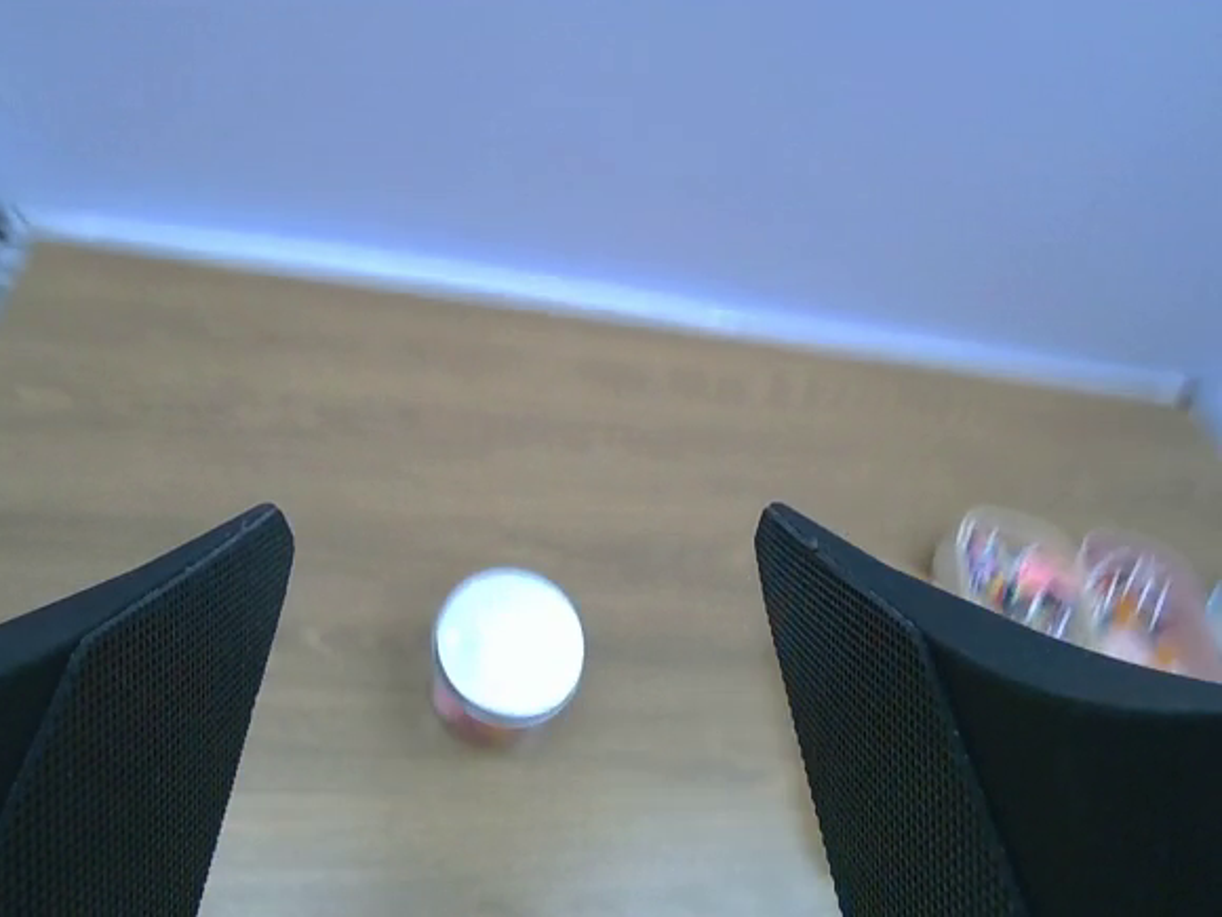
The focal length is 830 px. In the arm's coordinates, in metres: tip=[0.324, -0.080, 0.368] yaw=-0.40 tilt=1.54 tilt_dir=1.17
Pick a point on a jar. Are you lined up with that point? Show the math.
Jar: at (508, 637)
Going straight down, the gripper lands at: (387, 875)
Error right in the image ≈ 0.049 m
Error up in the image ≈ 0.108 m
Image right, in the arm's axes = (cos(yaw), sin(yaw)) = (cos(-0.40), sin(-0.40)) = (0.921, -0.389)
Image up, in the arm's axes = (-sin(yaw), cos(yaw)) = (0.389, 0.921)
Move = error right × image right + error up × image up = 0.049 × (0.921, -0.389) + 0.108 × (0.389, 0.921) = (0.087, 0.080) m
New position = tip + move = (0.324, -0.080) + (0.087, 0.080) = (0.411, 0.000) m
Length of the move = √(0.087² + 0.080²) = 0.118 m
Lined up (within 0.02 m)? 0.118 ≥ 0.02, so no
